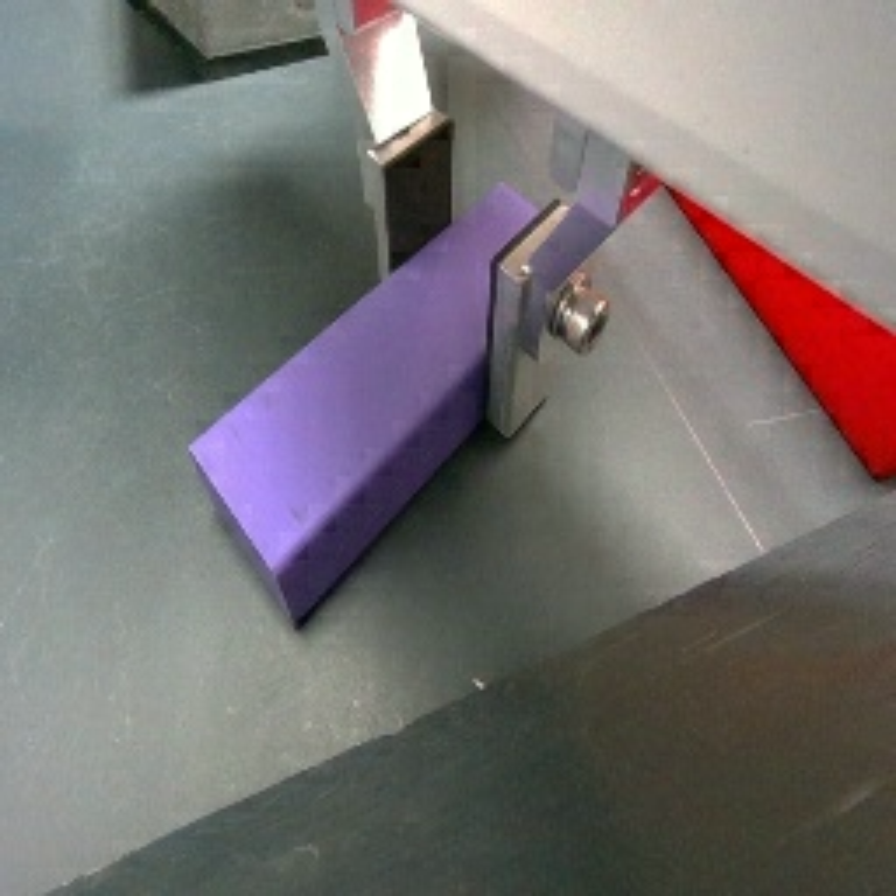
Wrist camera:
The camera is eleven centimetres above the table.
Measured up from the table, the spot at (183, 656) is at zero centimetres.
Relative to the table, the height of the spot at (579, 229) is four centimetres.
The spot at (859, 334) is two centimetres above the table.
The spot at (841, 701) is four centimetres above the table.
